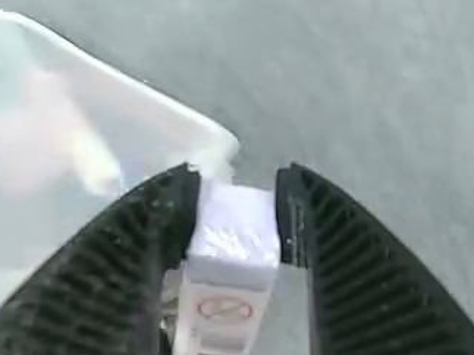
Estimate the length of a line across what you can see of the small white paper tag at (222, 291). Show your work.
True size ≈ 1.7 cm
Edge pixels: (181, 280), (266, 303)
Size in pixels = √((266 − 181)² + (303 − 280)²) = 88 px
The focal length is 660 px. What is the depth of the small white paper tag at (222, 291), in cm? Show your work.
Distance = focal length × true size ÷ size in pixels = 660 × 1.7 ÷ 88 = 12.8 cm
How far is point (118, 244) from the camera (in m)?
0.109
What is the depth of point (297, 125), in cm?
31.4
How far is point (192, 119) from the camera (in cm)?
30.5
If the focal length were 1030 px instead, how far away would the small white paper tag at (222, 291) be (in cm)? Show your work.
Distance = focal length × true size ÷ size in pixels = 1030 × 1.7 ÷ 88 = 19.9 cm
